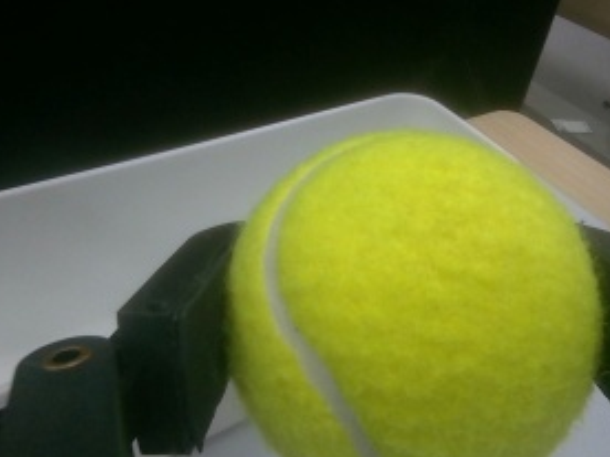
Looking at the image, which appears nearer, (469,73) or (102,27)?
(102,27)

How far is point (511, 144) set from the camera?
1.447 feet

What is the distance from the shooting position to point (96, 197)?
22.2 centimetres

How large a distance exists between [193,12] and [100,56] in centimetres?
20.8

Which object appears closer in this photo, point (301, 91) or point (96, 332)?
point (96, 332)

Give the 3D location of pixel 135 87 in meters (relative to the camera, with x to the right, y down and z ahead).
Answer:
(-0.366, -0.310, 1.093)

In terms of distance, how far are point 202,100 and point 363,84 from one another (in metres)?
0.46

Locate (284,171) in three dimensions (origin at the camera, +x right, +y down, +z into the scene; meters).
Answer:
(-0.010, -0.031, 0.260)

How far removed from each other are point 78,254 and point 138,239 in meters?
0.03

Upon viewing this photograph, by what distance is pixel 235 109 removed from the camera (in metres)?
1.24

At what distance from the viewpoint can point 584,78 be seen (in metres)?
1.94

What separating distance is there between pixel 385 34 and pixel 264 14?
0.36 metres

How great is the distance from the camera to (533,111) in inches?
68.62

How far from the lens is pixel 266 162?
252 millimetres

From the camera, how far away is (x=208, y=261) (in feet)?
0.24

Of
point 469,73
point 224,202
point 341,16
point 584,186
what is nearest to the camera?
point 224,202

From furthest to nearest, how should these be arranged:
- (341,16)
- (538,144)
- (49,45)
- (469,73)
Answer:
1. (469,73)
2. (341,16)
3. (49,45)
4. (538,144)

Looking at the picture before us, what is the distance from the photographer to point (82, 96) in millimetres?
1059

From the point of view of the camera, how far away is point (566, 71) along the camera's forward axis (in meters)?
1.99

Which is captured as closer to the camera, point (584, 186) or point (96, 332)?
point (96, 332)

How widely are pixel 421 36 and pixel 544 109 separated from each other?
2.465 feet

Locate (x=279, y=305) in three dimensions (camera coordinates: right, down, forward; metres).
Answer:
(-0.003, 0.010, 0.062)

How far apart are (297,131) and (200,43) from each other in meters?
0.94
